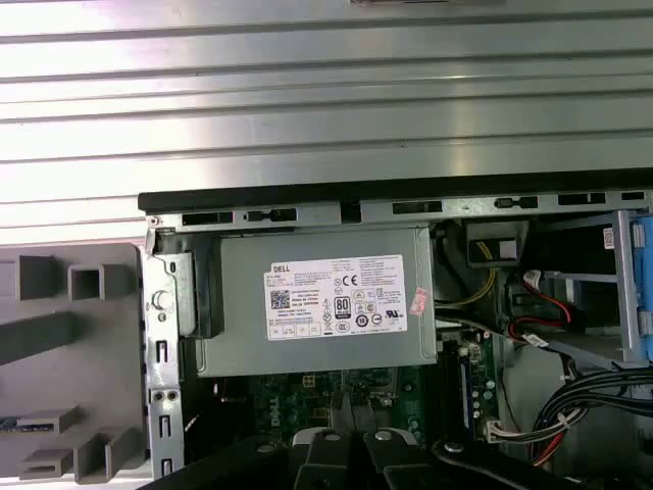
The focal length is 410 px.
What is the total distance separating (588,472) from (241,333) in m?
0.369

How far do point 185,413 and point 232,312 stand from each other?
58mm

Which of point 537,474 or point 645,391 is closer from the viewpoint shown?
point 537,474

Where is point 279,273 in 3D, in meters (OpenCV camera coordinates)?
(-0.025, 0.012, 0.224)

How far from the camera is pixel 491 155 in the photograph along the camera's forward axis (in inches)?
15.32

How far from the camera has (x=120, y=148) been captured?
383 mm

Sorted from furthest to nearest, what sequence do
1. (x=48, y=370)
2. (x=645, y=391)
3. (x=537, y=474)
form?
(x=48, y=370), (x=645, y=391), (x=537, y=474)

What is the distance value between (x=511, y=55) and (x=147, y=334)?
1.330 feet

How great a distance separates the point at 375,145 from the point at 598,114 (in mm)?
221

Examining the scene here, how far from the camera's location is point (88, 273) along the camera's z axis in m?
0.349

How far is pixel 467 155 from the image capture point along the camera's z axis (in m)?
0.389

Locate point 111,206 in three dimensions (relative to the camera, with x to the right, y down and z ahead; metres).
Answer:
(-0.202, -0.042, 0.381)

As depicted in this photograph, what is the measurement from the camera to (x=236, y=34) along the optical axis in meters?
0.388

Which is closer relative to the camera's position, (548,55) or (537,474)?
(537,474)

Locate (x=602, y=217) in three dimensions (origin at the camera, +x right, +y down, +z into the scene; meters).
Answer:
(0.168, -0.020, 0.242)

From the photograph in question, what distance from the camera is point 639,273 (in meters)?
0.222

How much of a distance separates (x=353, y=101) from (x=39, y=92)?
30.2cm

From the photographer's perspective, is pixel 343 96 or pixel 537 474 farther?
pixel 343 96

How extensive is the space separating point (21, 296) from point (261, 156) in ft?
0.777

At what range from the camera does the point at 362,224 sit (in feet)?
0.721

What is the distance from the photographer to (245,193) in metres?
0.213

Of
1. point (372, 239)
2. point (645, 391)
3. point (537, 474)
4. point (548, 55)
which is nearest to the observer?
point (537, 474)

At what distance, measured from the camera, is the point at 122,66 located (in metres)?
0.385
